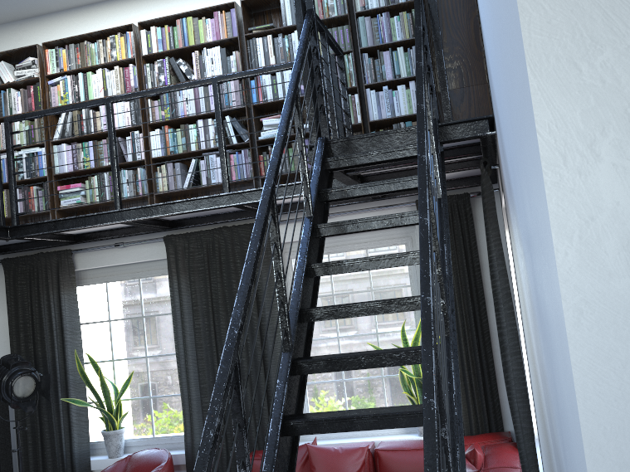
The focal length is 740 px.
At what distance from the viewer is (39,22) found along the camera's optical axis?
6595 millimetres

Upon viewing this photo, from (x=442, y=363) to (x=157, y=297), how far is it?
4.46m

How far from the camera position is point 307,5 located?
3.81m

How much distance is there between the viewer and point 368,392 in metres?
5.86

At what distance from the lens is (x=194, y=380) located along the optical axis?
5952mm

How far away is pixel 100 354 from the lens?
6.45 metres

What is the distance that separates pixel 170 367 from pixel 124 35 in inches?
111

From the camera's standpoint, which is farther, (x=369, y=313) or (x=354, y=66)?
(x=354, y=66)

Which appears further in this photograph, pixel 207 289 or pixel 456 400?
pixel 207 289

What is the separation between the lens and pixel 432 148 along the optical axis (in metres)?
3.08

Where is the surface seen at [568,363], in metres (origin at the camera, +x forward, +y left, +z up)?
(1.06, -0.36, -0.18)

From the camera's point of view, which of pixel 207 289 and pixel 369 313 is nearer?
pixel 369 313

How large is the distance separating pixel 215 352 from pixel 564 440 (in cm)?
464

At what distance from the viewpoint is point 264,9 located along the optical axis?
6.05 meters

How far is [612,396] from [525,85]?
1.55 feet

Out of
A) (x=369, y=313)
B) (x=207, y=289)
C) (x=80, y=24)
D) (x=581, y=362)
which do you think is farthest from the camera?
(x=80, y=24)

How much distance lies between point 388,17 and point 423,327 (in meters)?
4.07

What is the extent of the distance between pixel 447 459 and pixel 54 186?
501 centimetres

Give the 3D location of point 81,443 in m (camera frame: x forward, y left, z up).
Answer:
(6.17, 1.94, -1.72)

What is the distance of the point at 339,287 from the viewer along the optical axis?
235 inches

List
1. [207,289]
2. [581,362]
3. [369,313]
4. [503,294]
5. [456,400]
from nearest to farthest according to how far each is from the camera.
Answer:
[581,362] < [456,400] < [369,313] < [503,294] < [207,289]

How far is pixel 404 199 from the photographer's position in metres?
5.72

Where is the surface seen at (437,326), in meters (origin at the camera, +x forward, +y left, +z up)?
(2.26, -0.38, -0.28)
